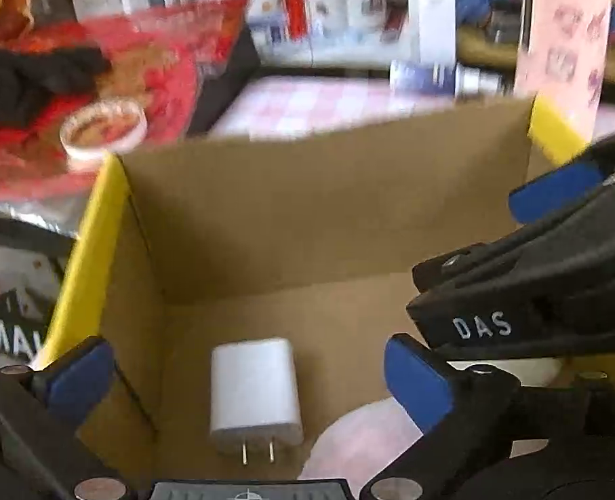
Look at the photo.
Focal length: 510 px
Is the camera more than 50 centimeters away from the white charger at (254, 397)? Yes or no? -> no
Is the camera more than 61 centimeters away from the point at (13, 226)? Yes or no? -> no
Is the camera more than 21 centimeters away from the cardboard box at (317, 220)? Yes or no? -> yes
